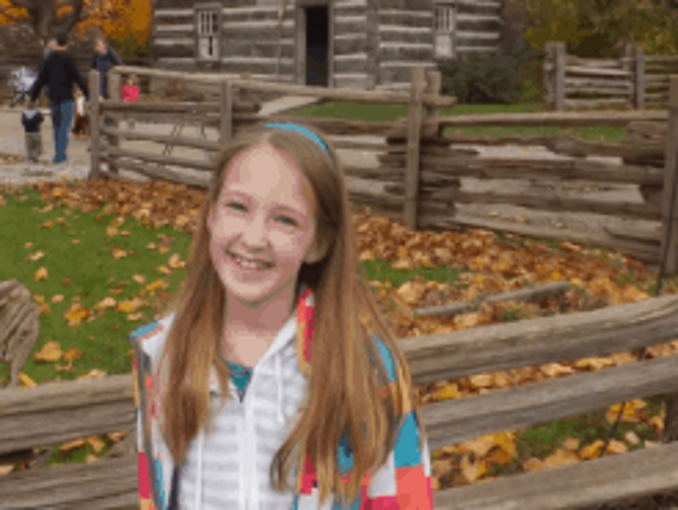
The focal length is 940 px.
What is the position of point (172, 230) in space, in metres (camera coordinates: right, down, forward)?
(-1.64, -0.25, 9.11)

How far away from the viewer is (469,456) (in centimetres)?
406

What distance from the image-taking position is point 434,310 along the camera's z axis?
5545 millimetres

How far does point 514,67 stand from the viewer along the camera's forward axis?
22794 mm

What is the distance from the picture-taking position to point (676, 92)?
7.03m

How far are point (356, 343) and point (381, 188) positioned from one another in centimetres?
798

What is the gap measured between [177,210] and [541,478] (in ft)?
24.4

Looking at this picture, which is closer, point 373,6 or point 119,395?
point 119,395

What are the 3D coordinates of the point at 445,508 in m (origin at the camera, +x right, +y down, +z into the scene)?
(0.32, 0.76, 3.00)

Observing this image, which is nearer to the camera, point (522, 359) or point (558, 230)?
point (522, 359)

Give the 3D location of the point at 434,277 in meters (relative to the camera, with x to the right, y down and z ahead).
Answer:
(0.72, 0.15, 7.35)

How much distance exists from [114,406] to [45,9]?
22.8m

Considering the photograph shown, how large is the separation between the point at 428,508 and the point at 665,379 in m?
1.65

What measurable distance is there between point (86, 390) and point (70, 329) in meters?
3.61

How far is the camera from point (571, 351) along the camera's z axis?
9.90 ft

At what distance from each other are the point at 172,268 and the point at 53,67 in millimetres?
7379

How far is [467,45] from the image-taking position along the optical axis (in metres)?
24.7

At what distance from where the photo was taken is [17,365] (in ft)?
10.4

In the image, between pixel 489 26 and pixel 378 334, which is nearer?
pixel 378 334

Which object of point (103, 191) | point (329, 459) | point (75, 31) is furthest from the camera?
point (75, 31)

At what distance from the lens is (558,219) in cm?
915

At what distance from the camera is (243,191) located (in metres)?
1.68

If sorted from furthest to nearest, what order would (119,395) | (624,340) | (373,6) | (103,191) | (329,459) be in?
(373,6)
(103,191)
(624,340)
(119,395)
(329,459)
